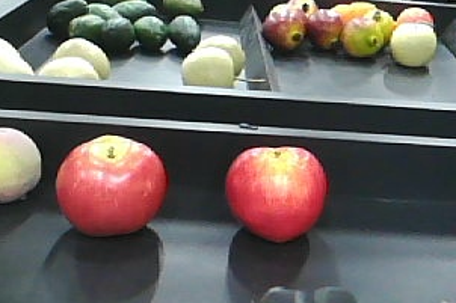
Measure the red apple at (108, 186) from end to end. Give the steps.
True span ≈ 10.0 cm
Edges: (56, 186), (166, 186)
Span in pixels = 166 − 56 = 110 px
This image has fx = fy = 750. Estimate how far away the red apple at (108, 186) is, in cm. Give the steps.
Depth = focal length × true span ÷ span in pixels = 750 × 10.0 ÷ 110 = 68.2 cm
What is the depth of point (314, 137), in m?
0.818
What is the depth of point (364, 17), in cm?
142.4
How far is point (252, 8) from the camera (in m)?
1.544
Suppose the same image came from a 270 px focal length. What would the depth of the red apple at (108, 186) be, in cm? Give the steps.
Depth = focal length × true span ÷ span in pixels = 270 × 10.0 ÷ 110 = 24.5 cm
